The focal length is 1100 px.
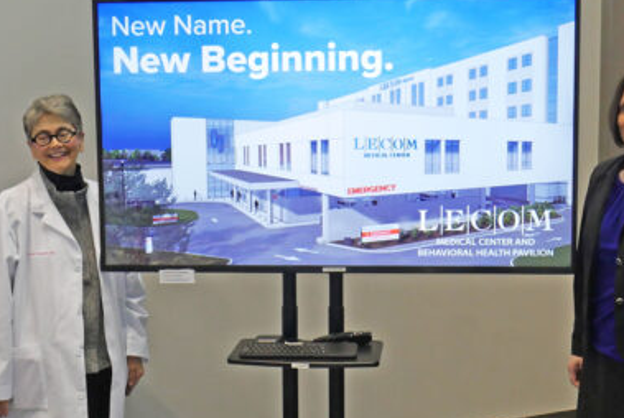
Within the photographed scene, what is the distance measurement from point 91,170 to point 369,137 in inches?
44.9

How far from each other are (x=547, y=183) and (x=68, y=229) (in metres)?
1.39

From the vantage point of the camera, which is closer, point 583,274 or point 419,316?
point 583,274

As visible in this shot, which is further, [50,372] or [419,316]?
[419,316]

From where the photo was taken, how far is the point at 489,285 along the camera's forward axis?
449cm

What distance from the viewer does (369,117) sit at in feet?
10.2

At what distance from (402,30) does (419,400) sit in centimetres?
180

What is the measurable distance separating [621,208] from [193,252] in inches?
47.1

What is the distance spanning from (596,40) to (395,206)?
6.31 feet

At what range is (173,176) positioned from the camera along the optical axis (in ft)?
10.3

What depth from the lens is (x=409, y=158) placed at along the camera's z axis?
310 cm

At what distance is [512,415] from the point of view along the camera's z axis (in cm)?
455

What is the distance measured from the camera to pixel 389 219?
3.12 meters

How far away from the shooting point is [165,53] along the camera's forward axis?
123 inches

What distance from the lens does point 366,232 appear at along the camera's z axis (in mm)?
3122

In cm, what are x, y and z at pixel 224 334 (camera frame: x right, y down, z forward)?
(-32, 46, 399)

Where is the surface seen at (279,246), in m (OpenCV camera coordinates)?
(-0.09, 0.11, 3.14)

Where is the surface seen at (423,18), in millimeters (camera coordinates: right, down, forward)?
(311, -526, 3093)

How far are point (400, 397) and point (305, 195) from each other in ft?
4.88

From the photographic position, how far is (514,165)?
3.09 metres

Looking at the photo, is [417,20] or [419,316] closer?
[417,20]
